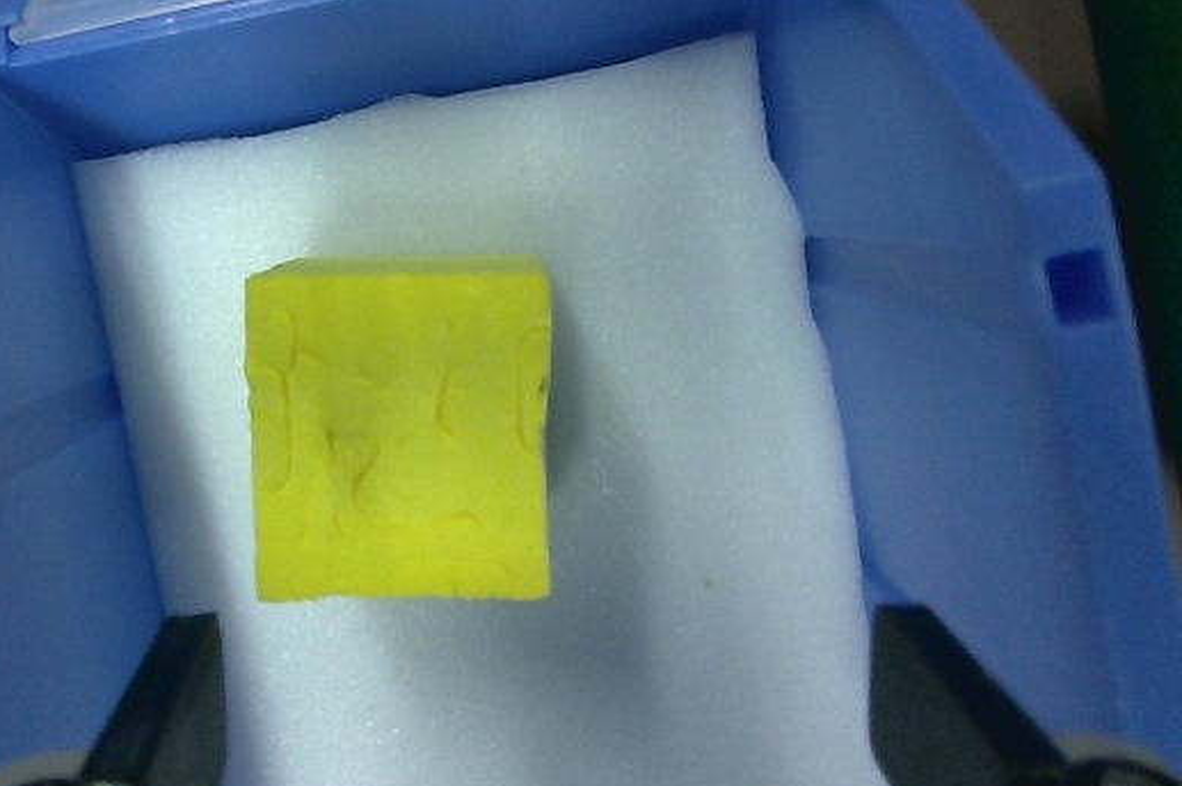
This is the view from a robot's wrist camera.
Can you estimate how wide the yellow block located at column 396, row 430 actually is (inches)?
Something like 2.2 inches.

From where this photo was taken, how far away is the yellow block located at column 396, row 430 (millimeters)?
Maybe 205 millimeters.

